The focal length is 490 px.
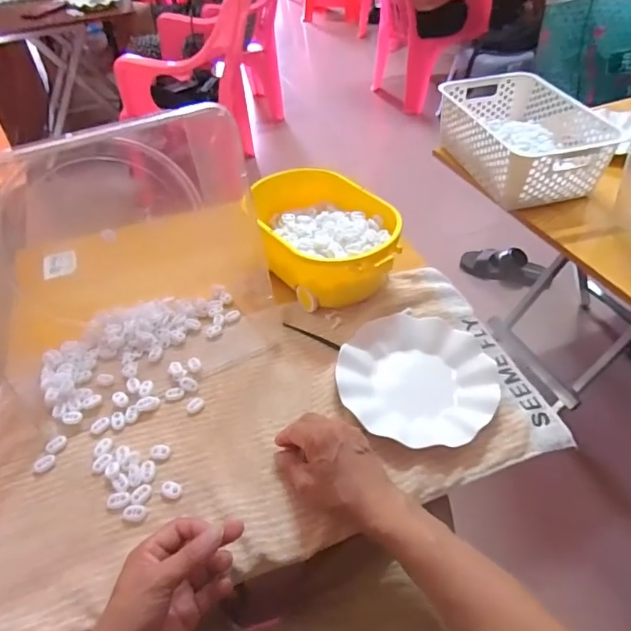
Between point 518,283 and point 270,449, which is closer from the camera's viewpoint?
point 270,449

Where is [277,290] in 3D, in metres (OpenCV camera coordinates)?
(-0.052, -0.035, 0.680)

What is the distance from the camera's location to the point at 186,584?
42.9cm

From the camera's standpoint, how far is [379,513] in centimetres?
42.7

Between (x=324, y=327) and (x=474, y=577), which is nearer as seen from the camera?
(x=474, y=577)

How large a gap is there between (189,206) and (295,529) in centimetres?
41.9

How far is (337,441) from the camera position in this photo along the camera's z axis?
0.458 metres

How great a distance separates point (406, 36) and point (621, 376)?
1.735m

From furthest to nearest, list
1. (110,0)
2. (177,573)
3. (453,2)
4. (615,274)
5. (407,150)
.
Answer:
1. (407,150)
2. (453,2)
3. (110,0)
4. (615,274)
5. (177,573)

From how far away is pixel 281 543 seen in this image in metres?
0.468

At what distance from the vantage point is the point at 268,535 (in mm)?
473

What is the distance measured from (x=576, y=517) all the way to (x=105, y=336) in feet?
3.372

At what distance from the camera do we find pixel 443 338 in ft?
2.010

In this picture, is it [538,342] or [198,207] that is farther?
[538,342]

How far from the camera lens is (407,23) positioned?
209.1 cm

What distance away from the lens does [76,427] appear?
1.825 feet

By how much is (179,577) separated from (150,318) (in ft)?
1.182

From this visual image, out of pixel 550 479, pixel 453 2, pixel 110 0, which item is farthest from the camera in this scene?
pixel 453 2

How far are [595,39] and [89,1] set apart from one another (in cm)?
176.0

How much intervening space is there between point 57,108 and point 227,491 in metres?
2.129

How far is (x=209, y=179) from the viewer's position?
0.634 m

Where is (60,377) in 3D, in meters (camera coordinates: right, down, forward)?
(-0.309, 0.076, 0.596)

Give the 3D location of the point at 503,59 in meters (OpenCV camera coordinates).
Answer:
(0.780, -1.061, 2.032)
